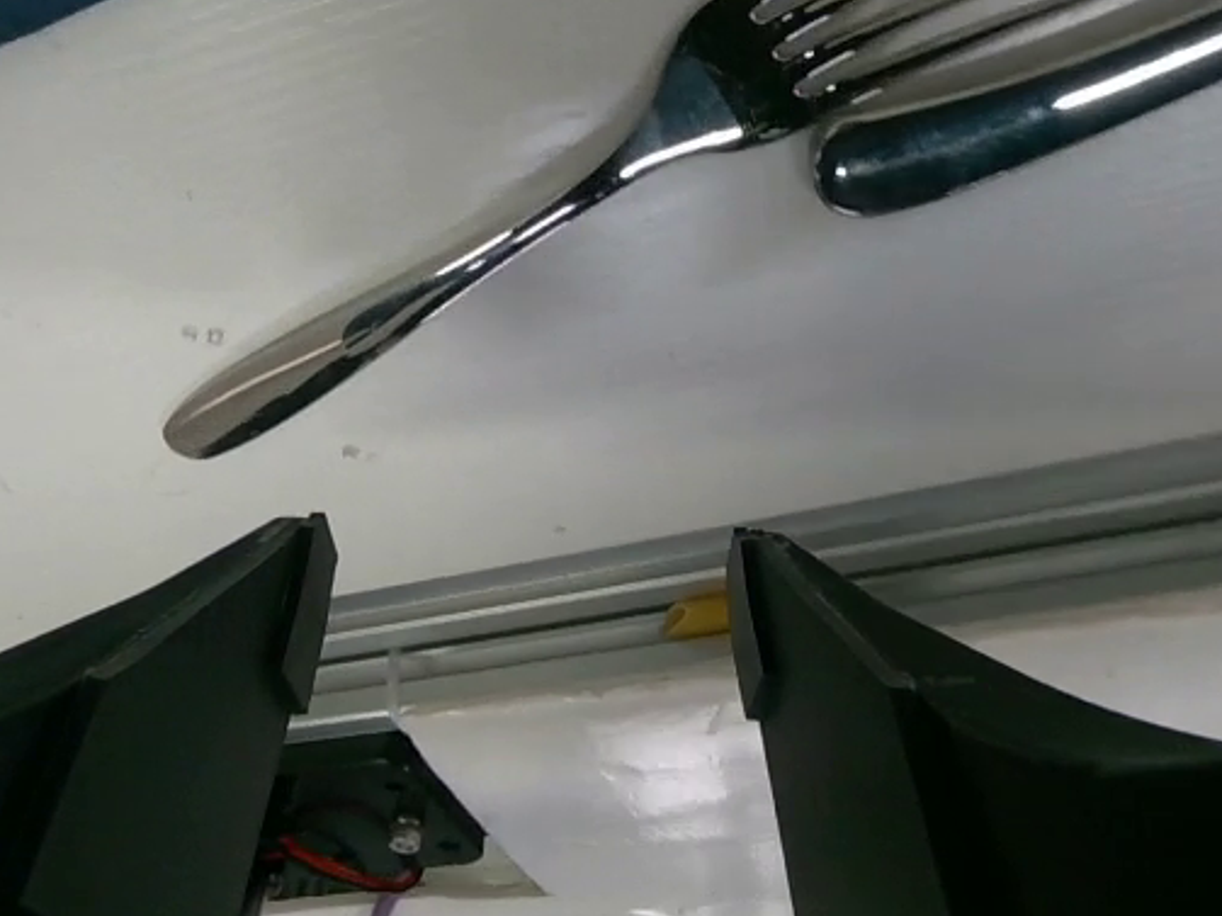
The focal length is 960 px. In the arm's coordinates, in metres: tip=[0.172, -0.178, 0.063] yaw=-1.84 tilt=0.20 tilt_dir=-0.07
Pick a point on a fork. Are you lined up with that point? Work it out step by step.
Fork: at (516, 239)
Spot straight below the gripper: (544, 350)
Offset right in the picture ~ -0.004 m
Offset up in the picture ~ 0.027 m
Picture right, in the arm's axes = (cos(yaw), sin(yaw)) = (cos(-1.84), sin(-1.84)) = (-0.266, -0.964)
Picture up, in the arm's axes = (-sin(yaw), cos(yaw)) = (0.964, -0.266)
Move = offset right * picture right + offset up * picture up = -0.004 * (-0.266, -0.964) + 0.027 * (0.964, -0.266) = (0.027, -0.003) m
Goal = tip + move = (0.172, -0.178) + (0.027, -0.003) = (0.199, -0.181) m
Length of the move = sqrt(0.027**2 + (-0.003)**2) = 0.027 m
Lined up (within 0.02 m)? 0.027 >= 0.02, so no
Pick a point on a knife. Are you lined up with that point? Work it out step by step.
Knife: at (1048, 103)
Spot straight below the gripper: (544, 350)
Offset right in the picture ~ 0.080 m
Offset up in the picture ~ 0.055 m
Picture right, in the arm's axes = (cos(yaw), sin(yaw)) = (cos(-1.84), sin(-1.84)) = (-0.266, -0.964)
Picture up, in the arm's axes = (-sin(yaw), cos(yaw)) = (0.964, -0.266)
Move = offset right * picture right + offset up * picture up = 0.080 * (-0.266, -0.964) + 0.055 * (0.964, -0.266) = (0.032, -0.092) m
Goal = tip + move = (0.172, -0.178) + (0.032, -0.092) = (0.204, -0.270) m
Length of the move = sqrt(0.032**2 + (-0.092)**2) = 0.097 m
Lined up (within 0.02 m)? 0.097 >= 0.02, so no
